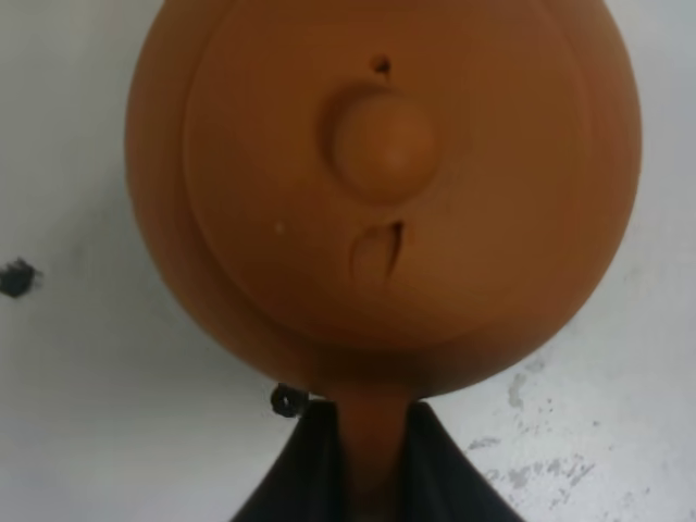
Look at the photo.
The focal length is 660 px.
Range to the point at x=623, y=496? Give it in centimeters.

16.1 centimeters.

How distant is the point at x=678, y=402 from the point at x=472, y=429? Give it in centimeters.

4.9 centimeters.

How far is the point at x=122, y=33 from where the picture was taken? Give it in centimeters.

15.6 centimeters.

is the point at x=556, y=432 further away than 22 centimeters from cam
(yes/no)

No.

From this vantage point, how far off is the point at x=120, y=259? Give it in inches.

6.2 inches.

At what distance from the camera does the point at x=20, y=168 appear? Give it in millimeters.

158 millimeters.

